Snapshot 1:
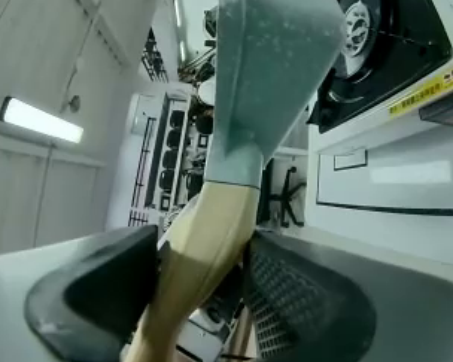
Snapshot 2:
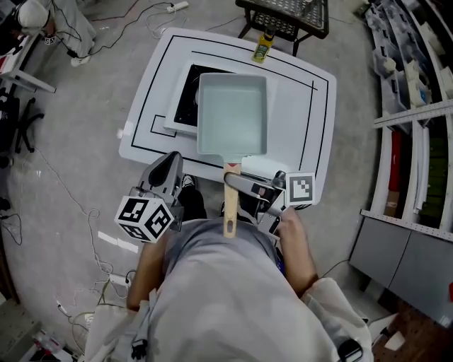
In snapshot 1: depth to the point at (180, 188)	3.5 m.
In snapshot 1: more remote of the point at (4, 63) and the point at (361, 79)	The point at (4, 63).
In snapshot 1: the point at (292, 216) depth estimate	2.4 m.
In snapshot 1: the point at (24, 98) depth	1.6 m.
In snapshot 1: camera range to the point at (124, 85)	3.7 m.
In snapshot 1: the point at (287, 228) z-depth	2.6 m.
